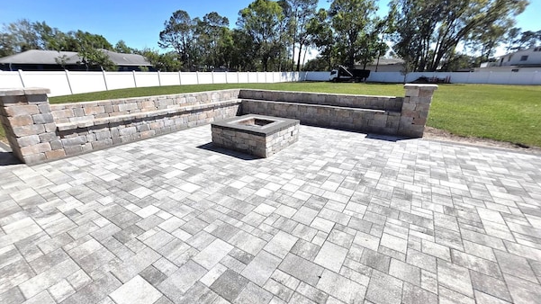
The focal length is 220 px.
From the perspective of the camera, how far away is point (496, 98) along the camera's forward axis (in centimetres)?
1362

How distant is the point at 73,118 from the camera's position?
5398 mm

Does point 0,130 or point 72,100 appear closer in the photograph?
point 0,130

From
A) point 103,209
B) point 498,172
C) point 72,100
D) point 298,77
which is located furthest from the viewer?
point 298,77

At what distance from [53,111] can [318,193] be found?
619cm

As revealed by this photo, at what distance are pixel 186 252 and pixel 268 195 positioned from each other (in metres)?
1.49

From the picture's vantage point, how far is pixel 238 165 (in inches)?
183

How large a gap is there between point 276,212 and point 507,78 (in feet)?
117

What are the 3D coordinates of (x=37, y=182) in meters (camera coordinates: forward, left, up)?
(3.81, 4.08, -0.53)

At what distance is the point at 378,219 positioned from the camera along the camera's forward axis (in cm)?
298

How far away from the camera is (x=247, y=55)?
36716 mm

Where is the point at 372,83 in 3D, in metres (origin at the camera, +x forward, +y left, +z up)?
(26.77, -12.11, 8.21)

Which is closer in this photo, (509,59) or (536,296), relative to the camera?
(536,296)

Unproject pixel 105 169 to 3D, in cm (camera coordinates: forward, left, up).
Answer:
(438, 329, -35)

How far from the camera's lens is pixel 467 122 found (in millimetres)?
7881

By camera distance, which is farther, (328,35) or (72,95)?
(328,35)

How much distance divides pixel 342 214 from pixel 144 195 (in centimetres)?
300

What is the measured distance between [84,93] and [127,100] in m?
10.9

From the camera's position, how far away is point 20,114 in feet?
13.8

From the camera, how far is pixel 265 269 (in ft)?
7.19

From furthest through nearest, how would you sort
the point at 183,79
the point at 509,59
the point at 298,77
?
the point at 509,59 > the point at 298,77 > the point at 183,79

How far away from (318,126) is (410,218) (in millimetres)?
5450

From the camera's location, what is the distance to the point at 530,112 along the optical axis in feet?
30.3
